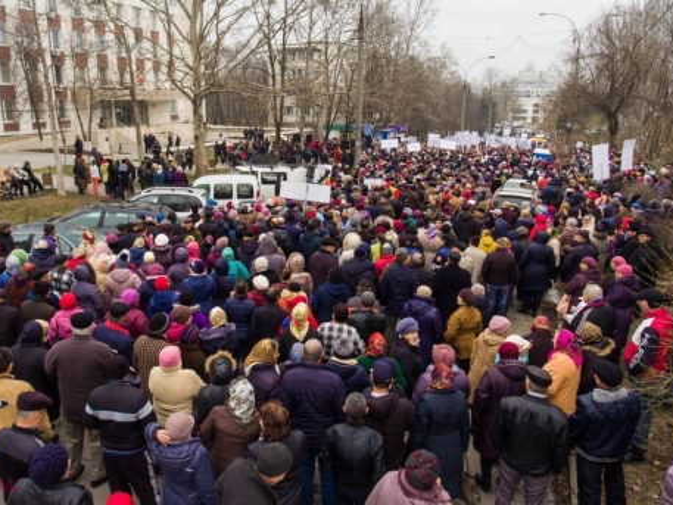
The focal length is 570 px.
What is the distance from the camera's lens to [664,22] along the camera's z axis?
25.6 meters

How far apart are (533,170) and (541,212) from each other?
452 inches

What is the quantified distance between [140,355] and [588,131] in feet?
155

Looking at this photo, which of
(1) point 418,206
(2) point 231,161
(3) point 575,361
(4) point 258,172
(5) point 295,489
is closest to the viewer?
(5) point 295,489

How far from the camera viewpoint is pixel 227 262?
8.10m

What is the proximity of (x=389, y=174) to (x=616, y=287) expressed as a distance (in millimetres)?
14386

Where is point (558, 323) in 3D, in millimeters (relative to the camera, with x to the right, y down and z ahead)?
(4001, 1273, 10351)

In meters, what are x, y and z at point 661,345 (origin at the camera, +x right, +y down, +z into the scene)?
(3.40, 0.97, 6.03)

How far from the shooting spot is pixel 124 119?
161 feet

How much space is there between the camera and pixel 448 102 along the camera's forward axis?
61.2 m

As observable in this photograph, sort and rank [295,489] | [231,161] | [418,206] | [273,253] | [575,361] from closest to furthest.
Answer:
[295,489] → [575,361] → [273,253] → [418,206] → [231,161]

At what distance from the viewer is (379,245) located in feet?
31.2

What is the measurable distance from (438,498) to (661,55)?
26236 millimetres

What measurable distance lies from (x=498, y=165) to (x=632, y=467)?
803 inches

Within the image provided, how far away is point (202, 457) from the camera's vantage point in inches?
164

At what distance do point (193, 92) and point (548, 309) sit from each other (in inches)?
662

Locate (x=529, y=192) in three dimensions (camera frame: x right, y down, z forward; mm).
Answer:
(5548, -1739, 16535)

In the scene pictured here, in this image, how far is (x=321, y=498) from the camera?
17.6 feet

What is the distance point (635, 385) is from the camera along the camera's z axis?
639 cm

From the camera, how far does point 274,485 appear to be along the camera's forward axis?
3.83 m

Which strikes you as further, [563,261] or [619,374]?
[563,261]

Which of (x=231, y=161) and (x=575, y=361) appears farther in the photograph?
(x=231, y=161)
